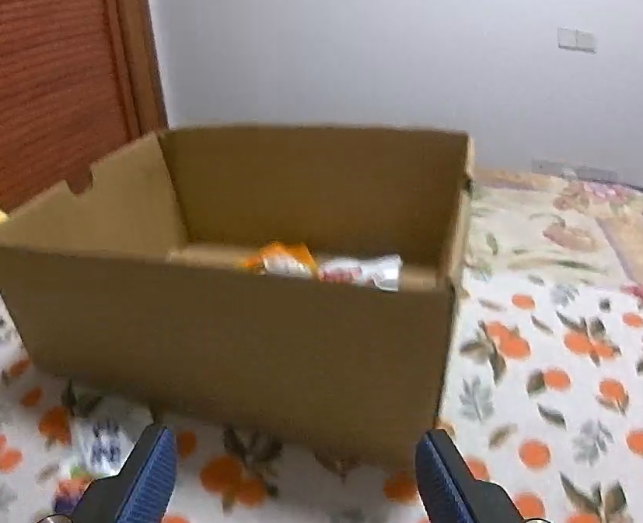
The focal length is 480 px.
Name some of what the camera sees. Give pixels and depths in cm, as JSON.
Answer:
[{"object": "cardboard box", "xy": [231, 339], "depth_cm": 22.6}]

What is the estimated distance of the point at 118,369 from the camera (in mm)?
279

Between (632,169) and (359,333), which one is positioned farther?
(632,169)

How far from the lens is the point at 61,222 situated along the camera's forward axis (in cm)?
34.1

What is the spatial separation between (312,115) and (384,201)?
184.7cm

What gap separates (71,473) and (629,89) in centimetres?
225.4

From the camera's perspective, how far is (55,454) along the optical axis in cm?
25.7

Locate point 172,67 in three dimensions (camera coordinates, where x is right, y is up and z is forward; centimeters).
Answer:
(-72.0, 98.1, 217.3)

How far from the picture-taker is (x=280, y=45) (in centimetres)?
201.2

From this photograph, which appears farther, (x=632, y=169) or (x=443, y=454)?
(x=632, y=169)

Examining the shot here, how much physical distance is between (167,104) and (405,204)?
7.193 ft

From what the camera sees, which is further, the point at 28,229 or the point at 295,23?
the point at 295,23

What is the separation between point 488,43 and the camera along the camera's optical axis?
1782 mm

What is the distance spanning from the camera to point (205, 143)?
445 mm

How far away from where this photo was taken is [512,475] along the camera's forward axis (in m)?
0.232

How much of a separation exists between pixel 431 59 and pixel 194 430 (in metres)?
1.961

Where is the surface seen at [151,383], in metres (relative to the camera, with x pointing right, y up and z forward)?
(-0.104, -0.074, 0.274)

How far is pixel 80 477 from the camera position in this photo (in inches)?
8.88
